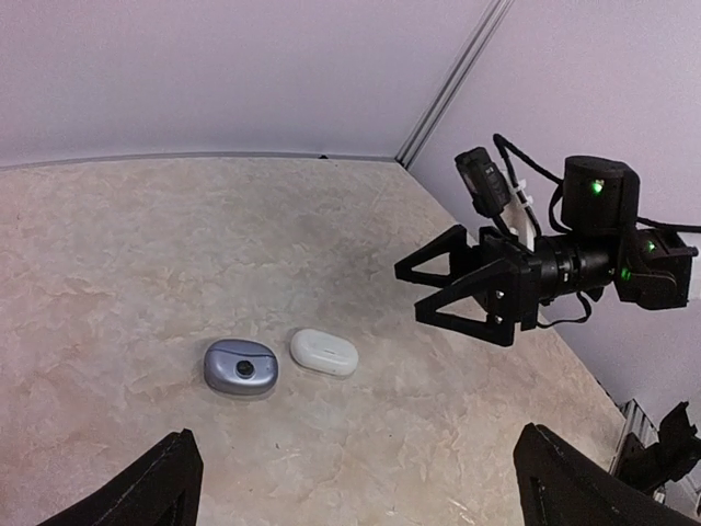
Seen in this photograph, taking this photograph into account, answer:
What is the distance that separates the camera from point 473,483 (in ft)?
1.09

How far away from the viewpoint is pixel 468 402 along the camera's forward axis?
413 mm

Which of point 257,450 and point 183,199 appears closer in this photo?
point 257,450

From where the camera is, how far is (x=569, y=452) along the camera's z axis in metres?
0.07

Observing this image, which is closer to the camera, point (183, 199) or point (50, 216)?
point (50, 216)

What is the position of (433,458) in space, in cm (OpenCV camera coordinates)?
(8.0, 19.0, 34.0)

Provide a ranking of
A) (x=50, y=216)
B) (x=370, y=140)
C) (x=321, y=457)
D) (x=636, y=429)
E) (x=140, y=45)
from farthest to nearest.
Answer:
(x=370, y=140) → (x=636, y=429) → (x=140, y=45) → (x=50, y=216) → (x=321, y=457)

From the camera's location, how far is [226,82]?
49.4cm

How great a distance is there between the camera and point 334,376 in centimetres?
36.4

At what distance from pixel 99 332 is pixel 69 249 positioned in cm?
10.5

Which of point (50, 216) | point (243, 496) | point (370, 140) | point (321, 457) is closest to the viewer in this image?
point (243, 496)

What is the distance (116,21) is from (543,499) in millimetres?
537

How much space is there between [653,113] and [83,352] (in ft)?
2.82

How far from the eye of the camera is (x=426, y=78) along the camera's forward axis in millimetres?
729

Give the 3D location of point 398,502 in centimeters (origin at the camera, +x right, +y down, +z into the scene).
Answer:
(4.0, 20.7, 29.1)

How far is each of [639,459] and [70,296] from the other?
736mm

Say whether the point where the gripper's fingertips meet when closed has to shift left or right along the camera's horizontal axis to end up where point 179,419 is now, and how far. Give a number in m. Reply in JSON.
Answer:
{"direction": "left", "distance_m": 0.135}

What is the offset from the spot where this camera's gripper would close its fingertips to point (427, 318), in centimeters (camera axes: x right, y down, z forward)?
(5.7, -0.9, 19.5)

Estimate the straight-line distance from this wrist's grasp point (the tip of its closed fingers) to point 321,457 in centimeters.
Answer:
23.2

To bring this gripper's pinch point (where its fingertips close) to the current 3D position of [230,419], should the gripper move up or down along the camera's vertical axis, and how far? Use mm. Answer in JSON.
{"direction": "down", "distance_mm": 75}

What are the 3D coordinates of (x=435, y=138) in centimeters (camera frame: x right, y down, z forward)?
(19.2, -28.6, 84.2)

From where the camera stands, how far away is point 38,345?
9.42 inches

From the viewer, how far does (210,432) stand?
270 mm

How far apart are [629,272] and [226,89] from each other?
54.9 cm

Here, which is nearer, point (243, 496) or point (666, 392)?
point (243, 496)

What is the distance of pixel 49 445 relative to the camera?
195 mm

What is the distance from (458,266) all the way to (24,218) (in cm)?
44.2
